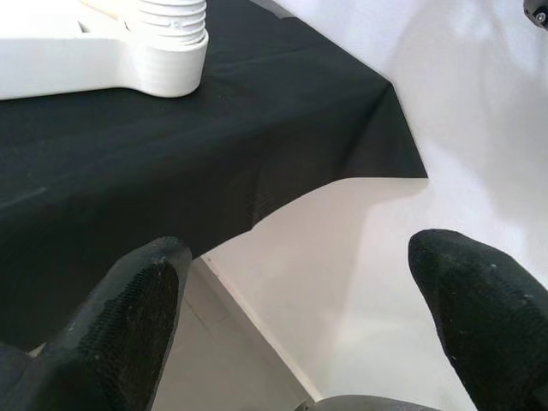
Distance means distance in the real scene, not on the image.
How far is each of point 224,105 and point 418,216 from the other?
273 mm

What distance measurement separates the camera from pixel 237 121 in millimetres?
276

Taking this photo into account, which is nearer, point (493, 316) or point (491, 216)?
point (493, 316)

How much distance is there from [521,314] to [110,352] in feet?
0.24

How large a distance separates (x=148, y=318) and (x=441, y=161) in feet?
1.22

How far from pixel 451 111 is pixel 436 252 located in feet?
1.02

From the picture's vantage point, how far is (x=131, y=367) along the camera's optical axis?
0.218 feet

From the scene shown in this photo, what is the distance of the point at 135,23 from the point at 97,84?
6.0 cm

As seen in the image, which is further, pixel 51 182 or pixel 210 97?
pixel 210 97

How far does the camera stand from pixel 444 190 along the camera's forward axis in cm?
38.8

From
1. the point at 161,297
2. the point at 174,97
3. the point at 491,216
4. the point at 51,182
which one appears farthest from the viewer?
the point at 491,216

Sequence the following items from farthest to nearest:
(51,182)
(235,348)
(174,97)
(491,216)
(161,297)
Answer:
(235,348)
(491,216)
(174,97)
(51,182)
(161,297)

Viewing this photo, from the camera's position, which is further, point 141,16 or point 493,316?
point 141,16

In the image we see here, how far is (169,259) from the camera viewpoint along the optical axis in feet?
0.28

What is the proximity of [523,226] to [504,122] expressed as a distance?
4.15 inches

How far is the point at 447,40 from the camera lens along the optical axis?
1.065 ft

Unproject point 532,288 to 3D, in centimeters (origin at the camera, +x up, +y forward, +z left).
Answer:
(-1.5, 6.5, -4.7)

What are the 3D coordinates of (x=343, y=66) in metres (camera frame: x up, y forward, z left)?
(0.152, 0.379, -0.072)

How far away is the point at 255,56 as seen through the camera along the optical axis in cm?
34.3

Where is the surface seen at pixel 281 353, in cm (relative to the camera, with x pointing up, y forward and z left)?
(-35.2, 84.5, -1.0)

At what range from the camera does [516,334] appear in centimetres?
6.3

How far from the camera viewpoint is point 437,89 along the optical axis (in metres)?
0.35

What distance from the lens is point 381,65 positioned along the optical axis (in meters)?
0.38
